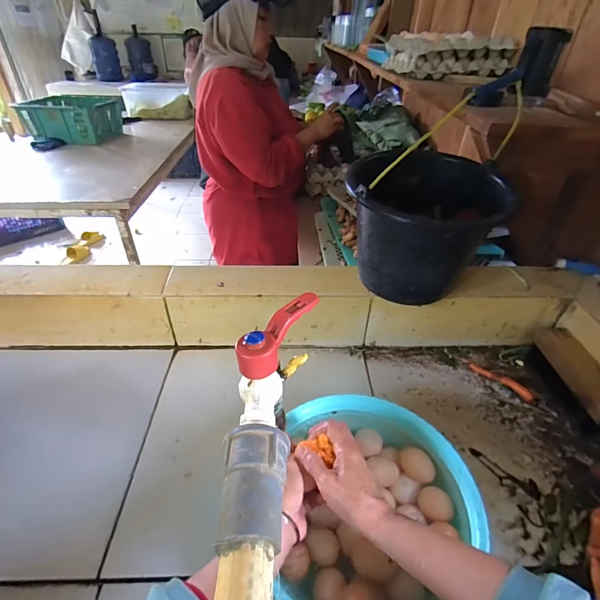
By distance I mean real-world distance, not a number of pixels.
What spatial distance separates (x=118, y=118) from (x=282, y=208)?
1581 mm

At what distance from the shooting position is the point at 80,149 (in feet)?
6.623

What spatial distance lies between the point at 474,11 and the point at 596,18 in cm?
57.5

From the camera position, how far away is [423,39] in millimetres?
960

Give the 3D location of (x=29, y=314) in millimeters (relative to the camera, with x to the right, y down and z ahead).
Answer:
(-527, 28, 697)

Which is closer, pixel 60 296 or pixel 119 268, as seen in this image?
pixel 60 296

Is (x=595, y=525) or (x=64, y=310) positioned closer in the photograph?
(x=595, y=525)

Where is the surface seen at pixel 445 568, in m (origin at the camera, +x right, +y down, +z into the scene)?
(0.129, 0.237, 0.317)

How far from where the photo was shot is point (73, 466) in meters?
0.624

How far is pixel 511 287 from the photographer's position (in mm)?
696

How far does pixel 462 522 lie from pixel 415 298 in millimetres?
351

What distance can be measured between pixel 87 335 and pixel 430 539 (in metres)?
0.699

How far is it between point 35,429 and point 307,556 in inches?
19.97

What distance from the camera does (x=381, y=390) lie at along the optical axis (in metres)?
0.679

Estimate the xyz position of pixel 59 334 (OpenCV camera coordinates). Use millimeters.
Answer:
(-492, 70, 733)

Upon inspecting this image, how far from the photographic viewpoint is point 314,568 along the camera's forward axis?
41.6 centimetres

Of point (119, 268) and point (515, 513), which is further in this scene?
point (119, 268)

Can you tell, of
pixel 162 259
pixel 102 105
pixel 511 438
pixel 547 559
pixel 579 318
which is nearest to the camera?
pixel 547 559

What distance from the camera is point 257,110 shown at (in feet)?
3.278

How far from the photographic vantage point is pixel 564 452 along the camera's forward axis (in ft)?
1.893

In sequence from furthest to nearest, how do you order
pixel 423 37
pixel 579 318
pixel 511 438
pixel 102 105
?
pixel 102 105 > pixel 423 37 > pixel 579 318 > pixel 511 438

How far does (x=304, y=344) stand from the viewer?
29.67 inches

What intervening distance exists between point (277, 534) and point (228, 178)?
1119 millimetres
